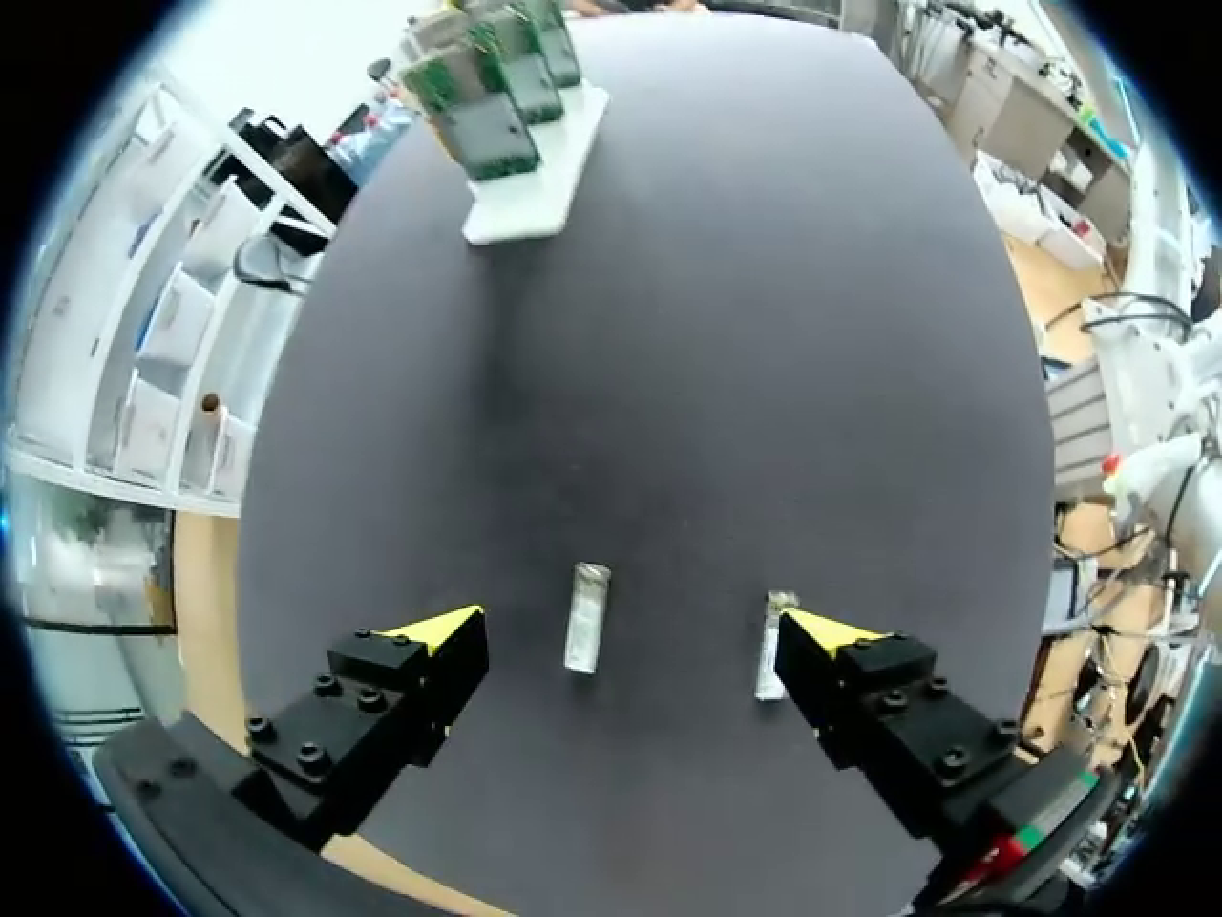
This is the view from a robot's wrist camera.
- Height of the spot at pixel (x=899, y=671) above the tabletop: 12 centimetres.
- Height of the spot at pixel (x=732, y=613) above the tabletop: 0 centimetres.
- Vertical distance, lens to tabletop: 20 centimetres.
